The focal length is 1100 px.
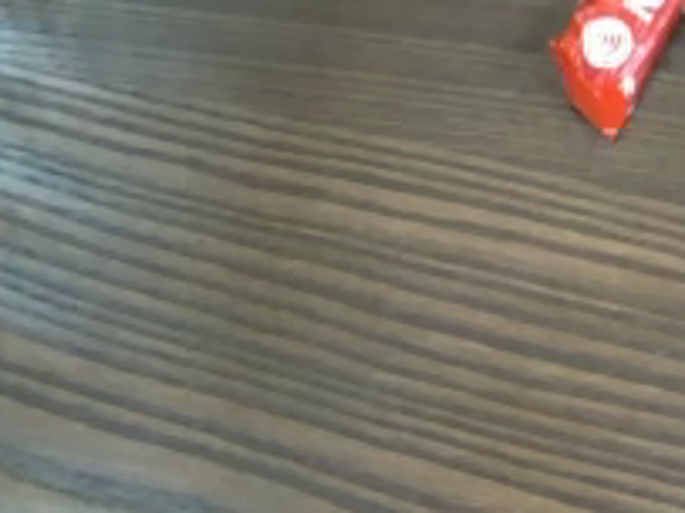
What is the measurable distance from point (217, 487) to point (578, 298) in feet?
0.399

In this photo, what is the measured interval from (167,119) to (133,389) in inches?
3.28

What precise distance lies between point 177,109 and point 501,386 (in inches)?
5.10

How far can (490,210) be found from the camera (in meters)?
0.334

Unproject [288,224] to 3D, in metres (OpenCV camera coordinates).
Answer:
(-0.017, -0.010, 0.335)

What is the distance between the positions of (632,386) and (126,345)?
0.152 metres

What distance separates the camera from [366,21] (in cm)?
33.9

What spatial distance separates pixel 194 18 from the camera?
0.339 metres

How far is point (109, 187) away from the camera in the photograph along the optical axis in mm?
336

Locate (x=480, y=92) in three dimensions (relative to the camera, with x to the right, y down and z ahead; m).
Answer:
(0.042, -0.050, 0.337)

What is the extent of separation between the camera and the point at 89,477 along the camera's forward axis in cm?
33.0

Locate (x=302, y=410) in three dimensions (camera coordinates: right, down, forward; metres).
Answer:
(-0.013, 0.046, 0.331)

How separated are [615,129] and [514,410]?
8.9 cm

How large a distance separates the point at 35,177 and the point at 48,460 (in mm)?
87

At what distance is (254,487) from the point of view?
32.9 centimetres

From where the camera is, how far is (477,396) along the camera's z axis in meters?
0.331

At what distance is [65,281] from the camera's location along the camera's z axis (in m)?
0.334

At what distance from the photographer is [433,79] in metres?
0.337
